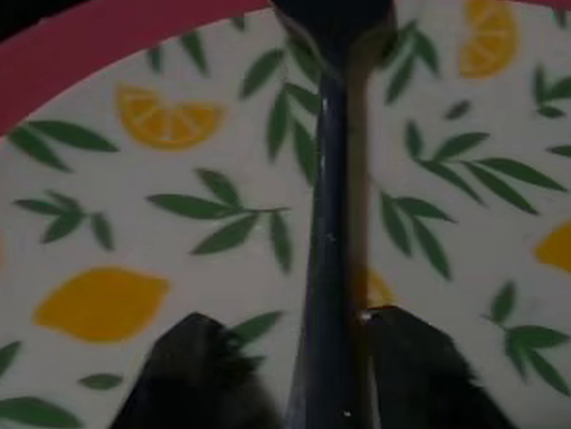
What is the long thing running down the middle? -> A dark utensil handle
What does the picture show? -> A dim close-up shows a dark utensil lying on a patterned plate, with the dark gripper fingers at the bottom edge.
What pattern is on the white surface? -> Yellow-orange fruit and green leaves
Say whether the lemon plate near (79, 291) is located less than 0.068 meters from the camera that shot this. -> No
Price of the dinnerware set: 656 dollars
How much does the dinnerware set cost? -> The dinnerware set costs 656 dollars.
